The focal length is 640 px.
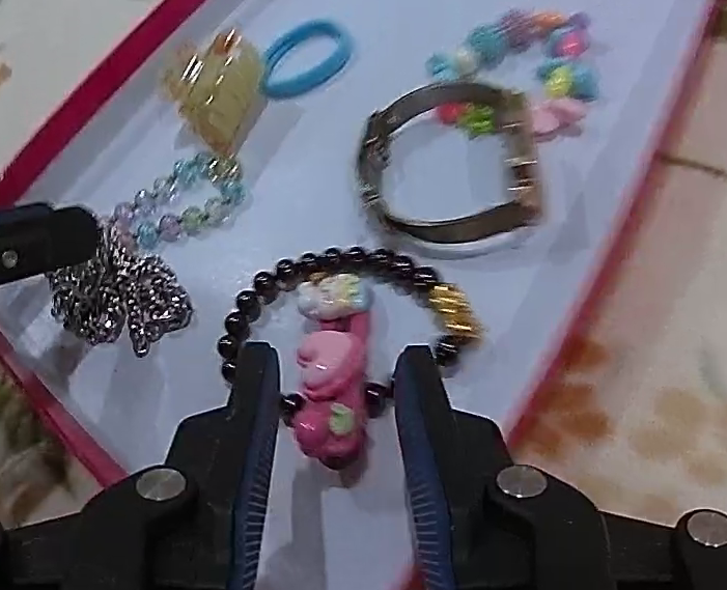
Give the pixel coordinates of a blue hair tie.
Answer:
(308, 57)

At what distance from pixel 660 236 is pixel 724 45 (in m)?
0.09

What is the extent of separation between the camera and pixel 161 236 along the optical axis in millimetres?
223

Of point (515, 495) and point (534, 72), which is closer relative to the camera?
point (515, 495)

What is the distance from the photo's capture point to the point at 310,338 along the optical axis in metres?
0.17

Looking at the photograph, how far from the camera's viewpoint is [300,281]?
7.76 inches

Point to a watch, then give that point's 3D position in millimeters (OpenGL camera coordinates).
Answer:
(458, 171), at (31, 39, -202)

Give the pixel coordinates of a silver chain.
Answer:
[116, 296]

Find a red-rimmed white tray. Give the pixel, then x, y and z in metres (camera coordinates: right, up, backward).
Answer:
(624, 213), at (0.069, 0.020, -0.157)

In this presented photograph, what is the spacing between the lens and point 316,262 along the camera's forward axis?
0.20m

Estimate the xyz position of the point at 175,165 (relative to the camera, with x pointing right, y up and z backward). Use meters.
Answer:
(-0.072, 0.048, -0.233)

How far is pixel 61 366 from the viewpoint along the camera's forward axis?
20.9 cm

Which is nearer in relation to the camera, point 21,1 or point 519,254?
point 519,254

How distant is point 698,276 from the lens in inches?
6.31

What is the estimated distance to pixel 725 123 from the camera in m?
0.18

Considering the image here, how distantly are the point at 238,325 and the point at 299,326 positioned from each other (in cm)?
1.9

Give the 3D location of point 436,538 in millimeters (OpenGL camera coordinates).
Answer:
(10, -32, -79)

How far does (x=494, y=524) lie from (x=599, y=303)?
10.3cm

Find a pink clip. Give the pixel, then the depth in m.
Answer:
(329, 399), 0.161 m

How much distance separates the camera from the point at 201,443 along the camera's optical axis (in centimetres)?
9.4

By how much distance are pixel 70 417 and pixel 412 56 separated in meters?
0.18
